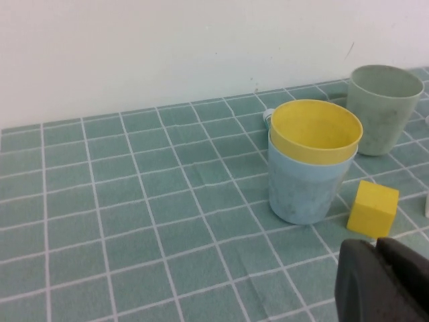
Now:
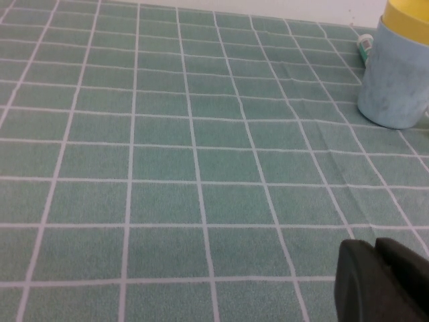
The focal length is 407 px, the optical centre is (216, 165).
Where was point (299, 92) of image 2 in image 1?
[214, 202]
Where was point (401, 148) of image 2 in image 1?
[316, 248]
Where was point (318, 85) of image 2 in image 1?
[231, 185]
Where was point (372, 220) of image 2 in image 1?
out of view
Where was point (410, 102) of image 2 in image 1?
[313, 205]
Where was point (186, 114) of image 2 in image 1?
[103, 268]
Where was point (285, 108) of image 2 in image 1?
[202, 228]
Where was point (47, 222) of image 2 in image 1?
out of view
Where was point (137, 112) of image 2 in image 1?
[51, 284]
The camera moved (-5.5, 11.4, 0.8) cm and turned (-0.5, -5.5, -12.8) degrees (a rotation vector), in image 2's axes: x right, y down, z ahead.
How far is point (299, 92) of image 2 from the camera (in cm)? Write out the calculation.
Match in image 1: (214, 202)
Lens distortion: small
Without the rotation = (214, 202) rotated by (0.5, 5.5, 12.8) degrees = (245, 202)
Parallax in y = 202 - 92 = 110 px
Pixels from centre = 202 - 165 = 37 px
Depth = (focal length * move down - pixels from centre * move ahead) / parallax = (407 * 11.4 - 37 * 0.8) / 110 = (4639.8 - 29.6) / 110 = 4610.2 / 110 = 41.9 cm
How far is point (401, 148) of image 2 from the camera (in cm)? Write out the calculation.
Match in image 1: (316, 248)
Lens distortion: small
Without the rotation = (316, 248) rotated by (0.5, 5.5, 12.8) degrees = (337, 271)
Parallax in y = 271 - 148 = 123 px
Pixels from centre = 271 - 165 = 106 px
Depth = (focal length * move down - pixels from centre * move ahead) / parallax = (407 * 11.4 - 106 * 0.8) / 123 = (4639.8 - 84.8) / 123 = 4555 / 123 = 37.0 cm
